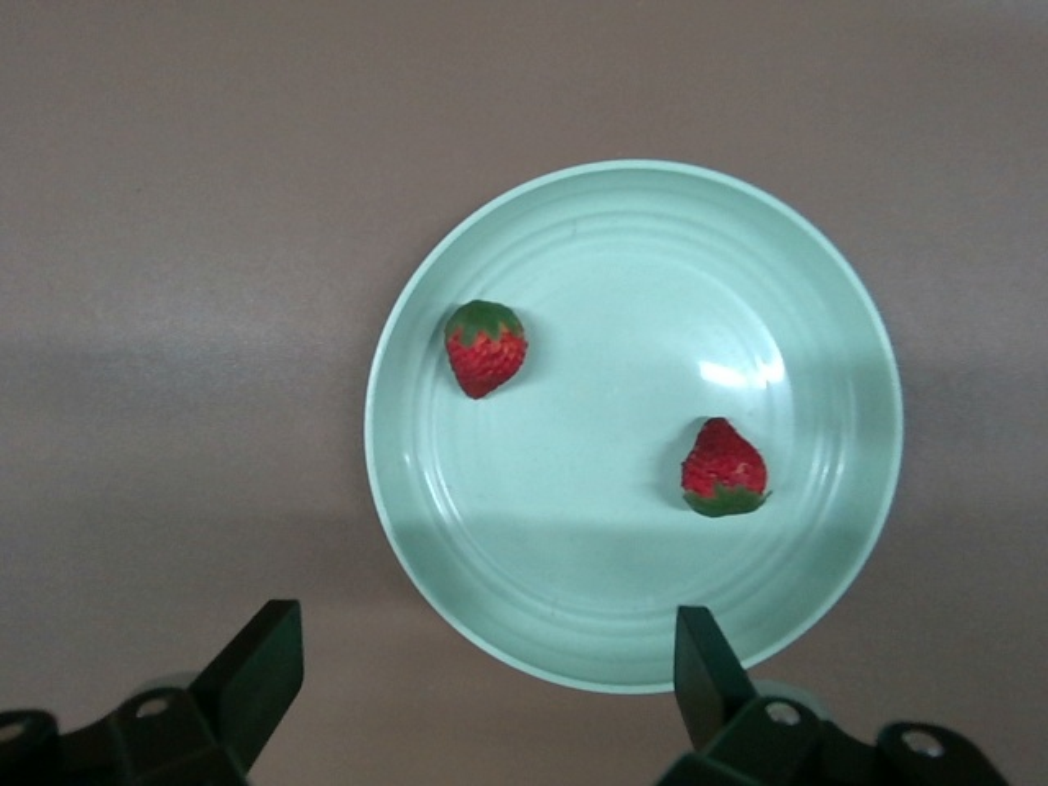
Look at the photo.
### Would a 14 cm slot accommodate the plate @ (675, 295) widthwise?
No

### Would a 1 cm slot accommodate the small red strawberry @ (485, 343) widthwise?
No

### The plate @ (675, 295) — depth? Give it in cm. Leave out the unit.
25.0

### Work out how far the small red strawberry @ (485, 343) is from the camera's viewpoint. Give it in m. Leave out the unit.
0.226

